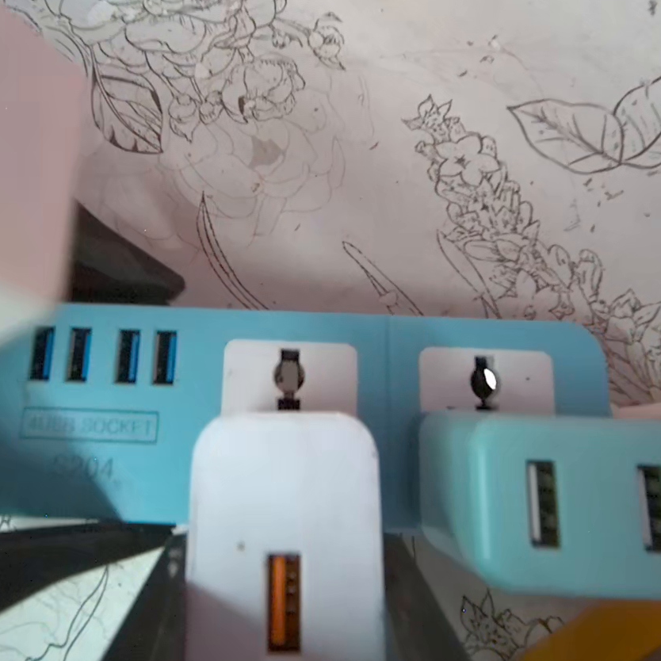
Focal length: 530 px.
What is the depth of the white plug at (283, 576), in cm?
7.3
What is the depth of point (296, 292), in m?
0.187
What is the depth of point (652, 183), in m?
0.181
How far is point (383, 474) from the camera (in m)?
0.105
